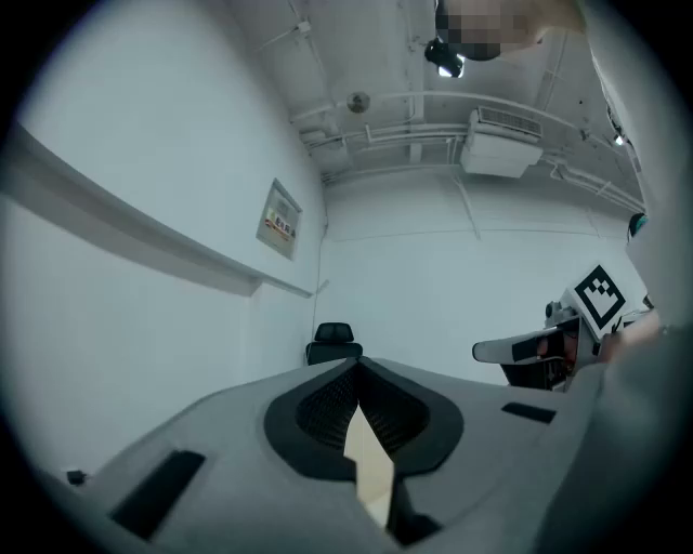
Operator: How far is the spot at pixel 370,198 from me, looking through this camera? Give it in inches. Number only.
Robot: 79.4
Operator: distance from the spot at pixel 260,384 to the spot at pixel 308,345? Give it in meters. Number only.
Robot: 1.538
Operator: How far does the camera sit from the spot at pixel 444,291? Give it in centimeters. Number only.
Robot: 144.6
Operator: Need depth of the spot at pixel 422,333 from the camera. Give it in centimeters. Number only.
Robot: 138.0
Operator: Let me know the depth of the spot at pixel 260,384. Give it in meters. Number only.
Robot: 0.071
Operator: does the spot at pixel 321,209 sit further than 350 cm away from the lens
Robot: nope
